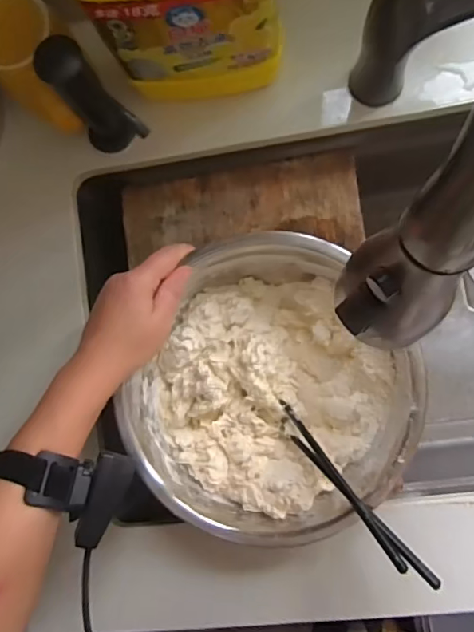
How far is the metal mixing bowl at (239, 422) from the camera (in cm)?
43.7
